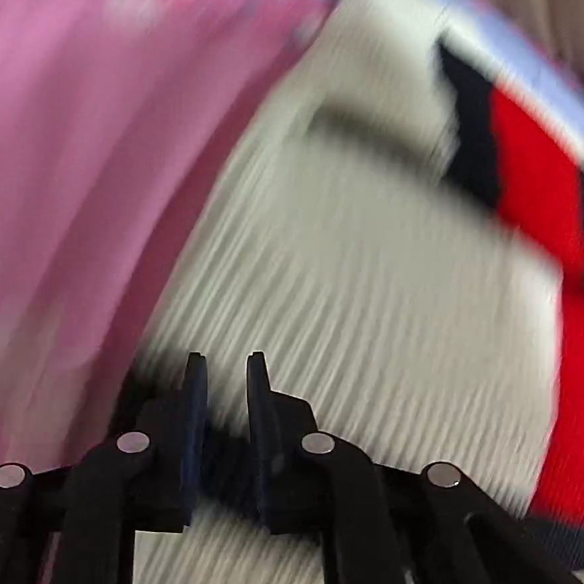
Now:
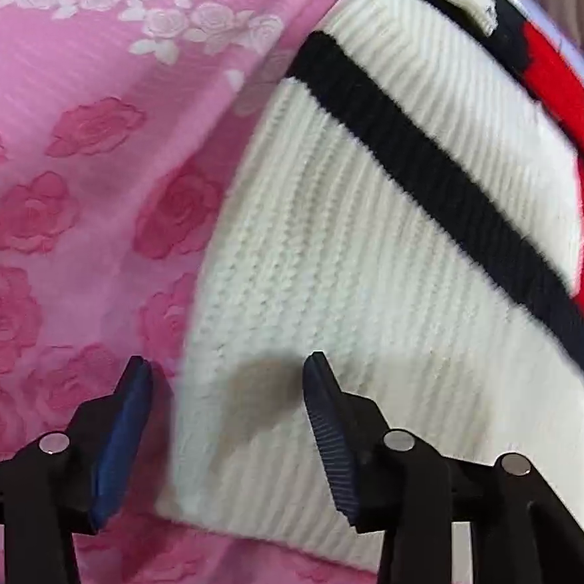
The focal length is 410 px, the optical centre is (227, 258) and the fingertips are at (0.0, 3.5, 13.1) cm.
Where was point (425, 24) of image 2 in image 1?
[339, 206]
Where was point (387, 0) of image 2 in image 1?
[276, 186]
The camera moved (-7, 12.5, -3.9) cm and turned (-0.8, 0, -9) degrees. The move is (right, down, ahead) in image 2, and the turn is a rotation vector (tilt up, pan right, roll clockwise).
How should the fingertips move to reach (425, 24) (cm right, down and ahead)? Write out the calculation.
Same point in image 1: (339, 206)
Lens distortion: too large to triangulate
Estimated depth: about 19.6 cm
Right of the camera: about 11.9 cm
Down from the camera: about -14.0 cm
From the fingertips = (right, down, depth) - fingertips = (11.9, -14.0, 19.6) - (0.0, 3.5, 13.1) = (11.9, -17.5, 6.5) cm
Would closing now pinch that exact spot? no
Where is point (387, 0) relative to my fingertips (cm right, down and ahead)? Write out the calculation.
Same point in image 1: (276, 186)
Lens distortion: too large to triangulate
Estimated depth: about 18.9 cm
Right of the camera: about 9.2 cm
Down from the camera: about -14.8 cm
From the fingertips = (right, down, depth) - fingertips = (9.2, -14.8, 18.9) - (0.0, 3.5, 13.1) = (9.2, -18.3, 5.8) cm
Would closing now pinch that exact spot? no
